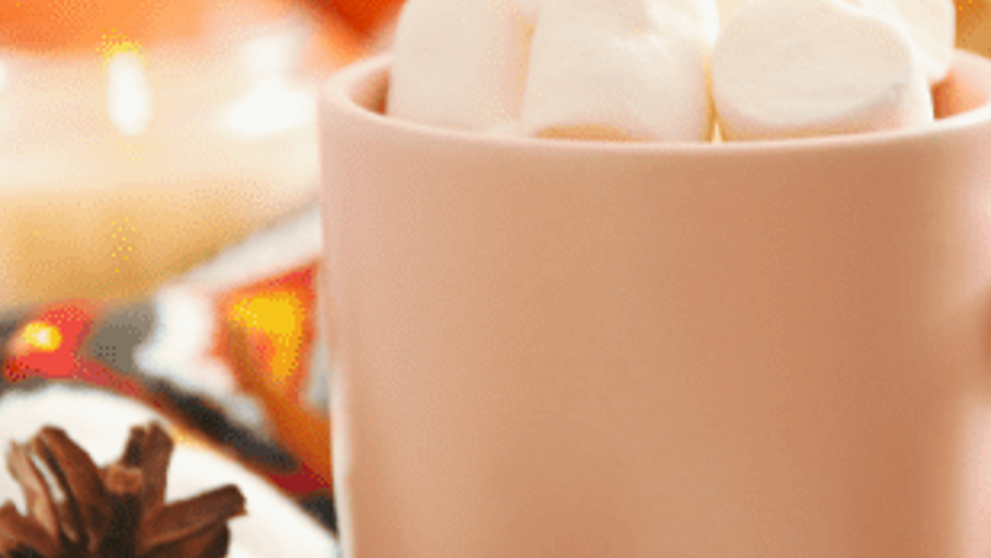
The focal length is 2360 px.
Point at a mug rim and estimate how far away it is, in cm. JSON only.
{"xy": [380, 68], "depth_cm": 29.6}
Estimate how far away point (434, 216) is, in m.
0.262
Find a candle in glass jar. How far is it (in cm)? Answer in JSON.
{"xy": [101, 165], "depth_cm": 44.4}
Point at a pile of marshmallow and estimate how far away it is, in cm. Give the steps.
Location: (675, 27)
Opposite edges: (399, 27), (950, 20)
Apparent size = √((950 − 399)² + (27 − 20)²) = 551 px
Actual size ≈ 6.2 cm
Depth = focal length × actual size / apparent size = 2360 × 6.2 / 551 = 26.6 cm
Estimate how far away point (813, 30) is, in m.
0.261
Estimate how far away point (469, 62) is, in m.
0.277
